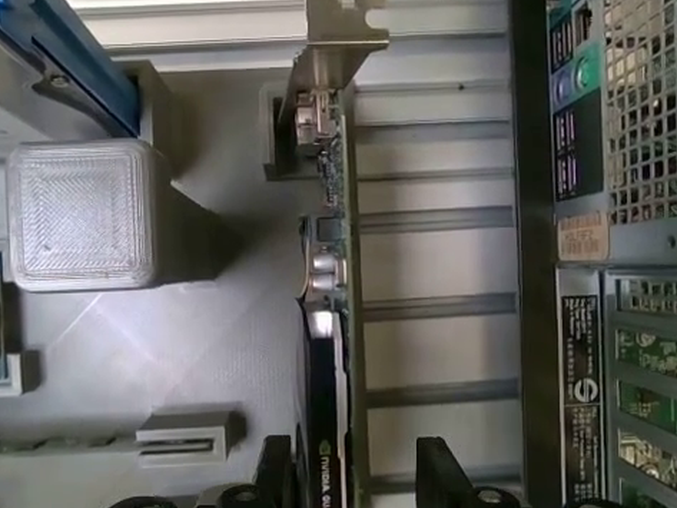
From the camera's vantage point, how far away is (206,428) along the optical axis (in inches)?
8.49

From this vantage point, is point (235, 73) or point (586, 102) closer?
point (586, 102)

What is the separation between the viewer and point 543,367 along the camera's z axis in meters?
0.239

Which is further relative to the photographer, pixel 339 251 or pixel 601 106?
pixel 601 106

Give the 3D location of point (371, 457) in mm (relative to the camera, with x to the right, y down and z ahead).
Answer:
(15, 91, 249)

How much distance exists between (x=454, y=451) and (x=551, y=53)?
0.571 ft

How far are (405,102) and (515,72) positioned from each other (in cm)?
4.7

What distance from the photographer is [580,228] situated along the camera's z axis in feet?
0.715

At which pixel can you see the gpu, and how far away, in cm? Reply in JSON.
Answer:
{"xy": [332, 288], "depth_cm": 17.7}

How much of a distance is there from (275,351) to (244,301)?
26 mm

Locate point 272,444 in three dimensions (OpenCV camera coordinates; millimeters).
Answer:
(-17, 49, 144)

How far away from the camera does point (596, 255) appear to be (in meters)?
0.206

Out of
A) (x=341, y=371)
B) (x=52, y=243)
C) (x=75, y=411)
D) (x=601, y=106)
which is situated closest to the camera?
(x=52, y=243)

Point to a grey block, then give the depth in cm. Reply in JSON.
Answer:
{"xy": [83, 216], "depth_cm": 10.4}

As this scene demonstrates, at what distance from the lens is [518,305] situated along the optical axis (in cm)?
24.0

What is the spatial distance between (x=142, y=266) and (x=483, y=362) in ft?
0.608

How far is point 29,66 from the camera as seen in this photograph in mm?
141

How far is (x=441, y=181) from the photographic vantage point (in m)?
0.255

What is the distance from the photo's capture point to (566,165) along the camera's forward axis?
0.228 meters
